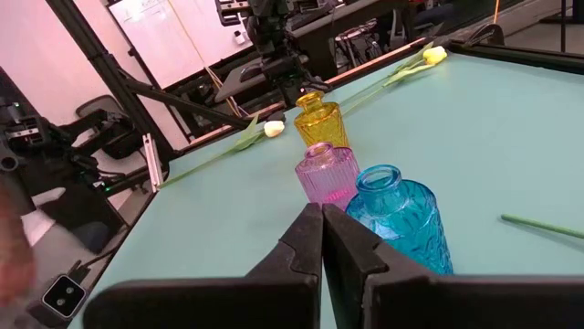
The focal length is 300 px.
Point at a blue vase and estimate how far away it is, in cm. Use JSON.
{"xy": [400, 217], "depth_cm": 18.5}
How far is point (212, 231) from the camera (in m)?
0.428
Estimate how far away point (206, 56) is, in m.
3.110
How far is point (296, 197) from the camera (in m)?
0.415
